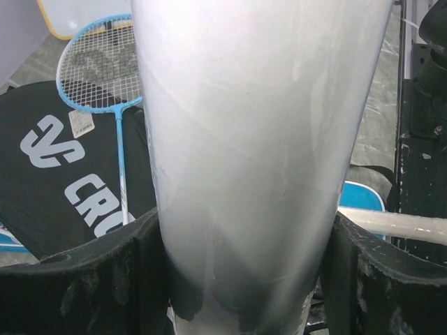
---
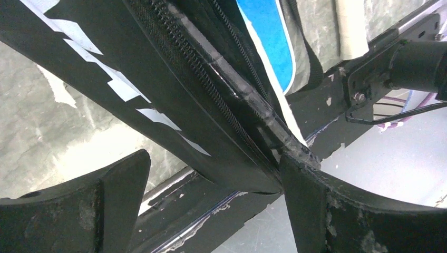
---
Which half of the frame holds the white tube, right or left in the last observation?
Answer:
right
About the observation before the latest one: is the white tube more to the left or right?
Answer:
right
